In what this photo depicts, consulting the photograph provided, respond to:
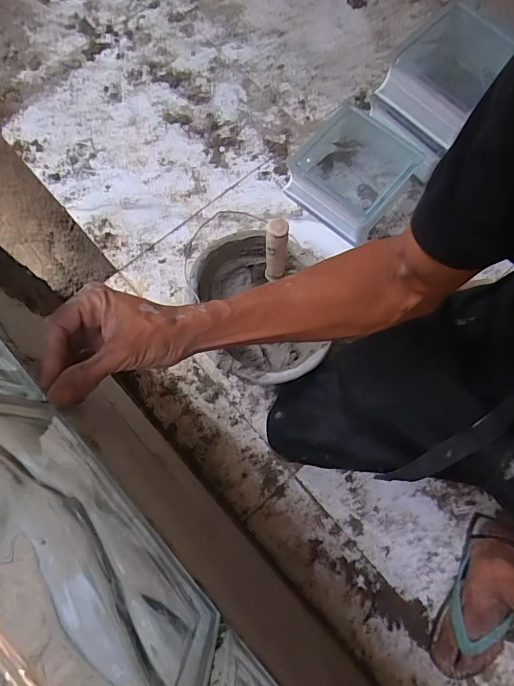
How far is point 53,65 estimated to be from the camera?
0.958m

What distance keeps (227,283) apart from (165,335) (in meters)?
0.392

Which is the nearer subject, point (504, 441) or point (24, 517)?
point (24, 517)

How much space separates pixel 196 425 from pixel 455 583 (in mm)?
493

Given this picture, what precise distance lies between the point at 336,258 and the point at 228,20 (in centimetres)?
88.0

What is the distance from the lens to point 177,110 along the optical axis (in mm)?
931

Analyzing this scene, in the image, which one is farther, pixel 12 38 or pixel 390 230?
pixel 12 38

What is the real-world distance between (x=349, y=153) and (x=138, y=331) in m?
0.681

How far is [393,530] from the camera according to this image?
714mm

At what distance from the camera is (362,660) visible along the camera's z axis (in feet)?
2.192

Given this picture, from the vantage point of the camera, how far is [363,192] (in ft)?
2.823

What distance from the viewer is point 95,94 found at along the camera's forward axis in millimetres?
936

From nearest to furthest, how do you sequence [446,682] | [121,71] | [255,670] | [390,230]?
[255,670] < [446,682] < [390,230] < [121,71]

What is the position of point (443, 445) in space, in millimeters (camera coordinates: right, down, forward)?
(212, 116, 484)

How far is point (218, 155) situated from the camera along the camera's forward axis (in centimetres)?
90.0

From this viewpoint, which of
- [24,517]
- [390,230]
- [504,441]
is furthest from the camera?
[390,230]

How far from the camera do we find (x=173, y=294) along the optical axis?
2.698 feet

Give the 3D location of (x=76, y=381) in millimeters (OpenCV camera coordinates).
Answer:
(-136, 29, 321)

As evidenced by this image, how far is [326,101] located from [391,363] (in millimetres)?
669

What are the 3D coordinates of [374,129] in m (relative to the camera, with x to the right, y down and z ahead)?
(0.229, -0.415, 0.826)

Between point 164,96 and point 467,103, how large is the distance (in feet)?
2.014

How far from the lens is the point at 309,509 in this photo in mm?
721

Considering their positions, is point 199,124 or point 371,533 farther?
point 199,124
